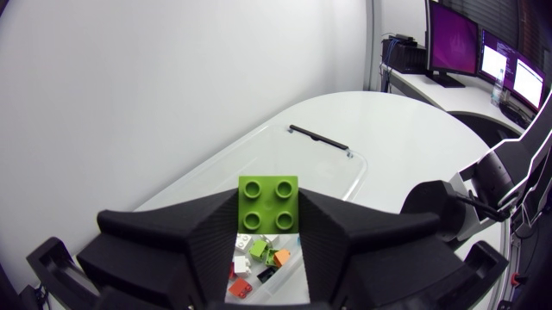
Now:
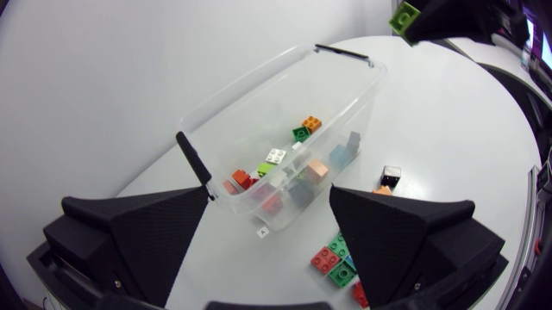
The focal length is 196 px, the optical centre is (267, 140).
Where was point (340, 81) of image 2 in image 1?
[313, 166]
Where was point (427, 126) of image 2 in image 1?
[398, 196]
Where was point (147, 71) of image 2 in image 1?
[108, 128]
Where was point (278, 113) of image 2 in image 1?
hidden
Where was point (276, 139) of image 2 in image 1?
hidden
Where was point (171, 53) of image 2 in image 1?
[134, 110]
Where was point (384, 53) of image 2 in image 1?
[355, 114]
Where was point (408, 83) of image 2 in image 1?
[379, 149]
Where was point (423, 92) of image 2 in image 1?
[395, 158]
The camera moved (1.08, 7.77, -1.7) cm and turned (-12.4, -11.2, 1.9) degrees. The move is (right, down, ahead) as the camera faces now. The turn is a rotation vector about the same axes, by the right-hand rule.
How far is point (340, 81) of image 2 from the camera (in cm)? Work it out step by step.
In image 1: (313, 166)
Lens distortion: too large to triangulate
Depth ≈ 31.9 cm
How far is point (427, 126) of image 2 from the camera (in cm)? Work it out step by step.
In image 1: (398, 196)
Lens distortion: too large to triangulate
Depth ≈ 33.7 cm
